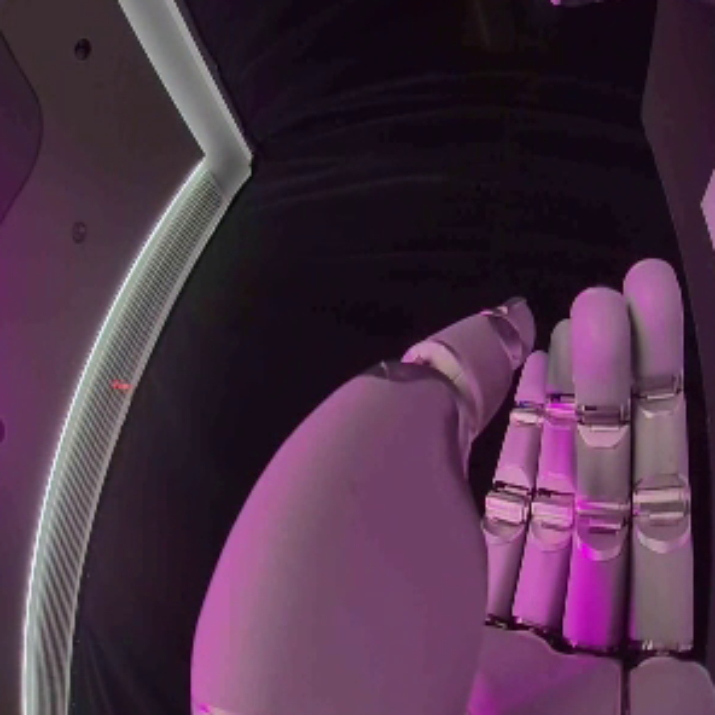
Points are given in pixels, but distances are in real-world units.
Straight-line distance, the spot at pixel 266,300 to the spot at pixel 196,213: 72.9 centimeters.
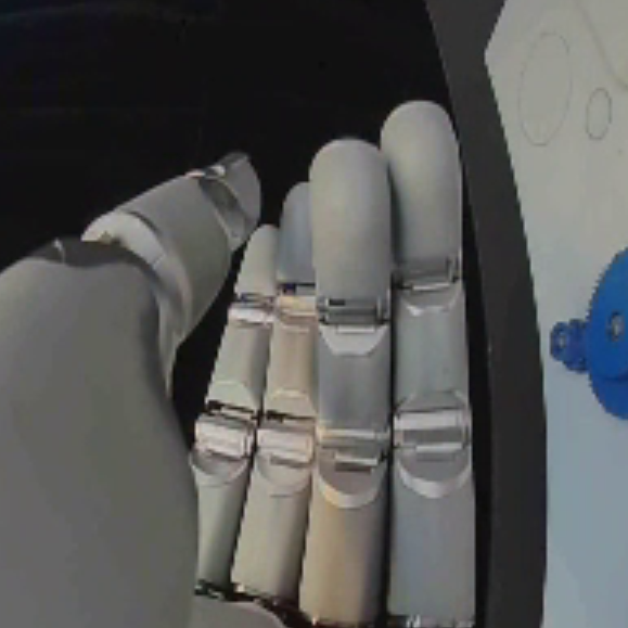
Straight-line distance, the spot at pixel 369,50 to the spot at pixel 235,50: 27.9 centimeters.
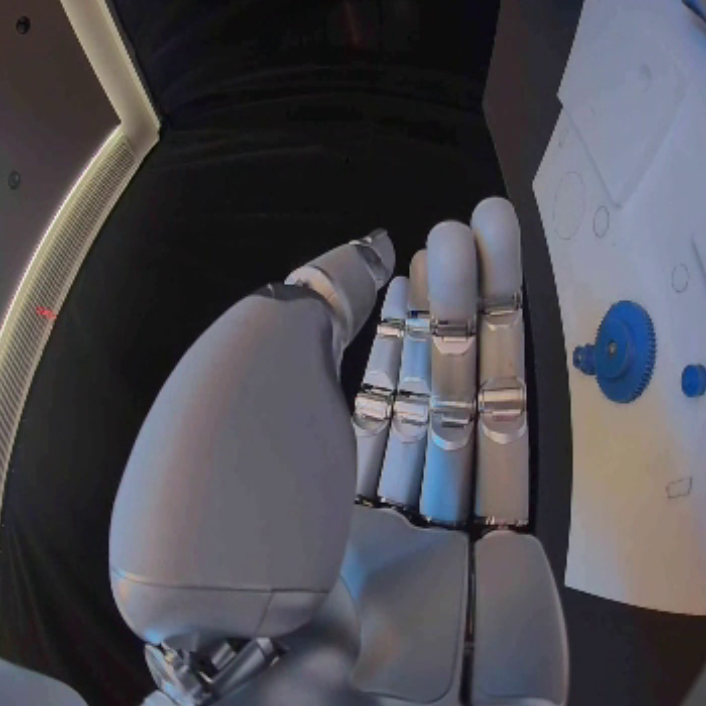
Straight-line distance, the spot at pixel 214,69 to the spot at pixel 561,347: 167.0 centimeters.
